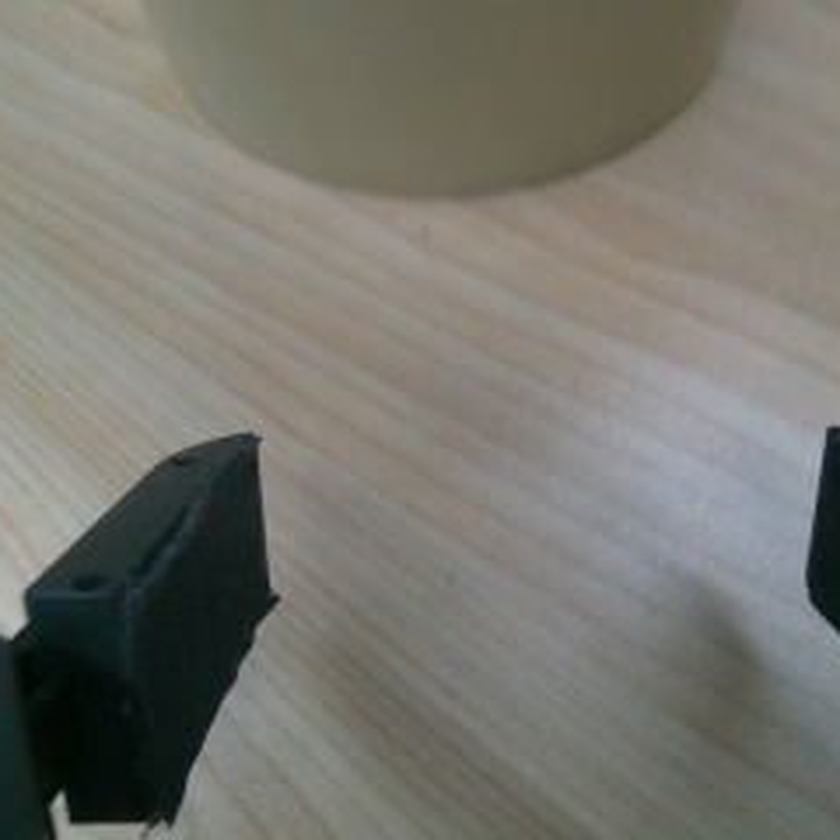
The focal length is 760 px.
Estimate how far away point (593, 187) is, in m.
0.15
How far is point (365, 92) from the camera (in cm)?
13.1
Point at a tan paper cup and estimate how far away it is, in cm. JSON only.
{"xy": [390, 96], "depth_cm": 13.1}
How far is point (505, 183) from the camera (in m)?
0.15
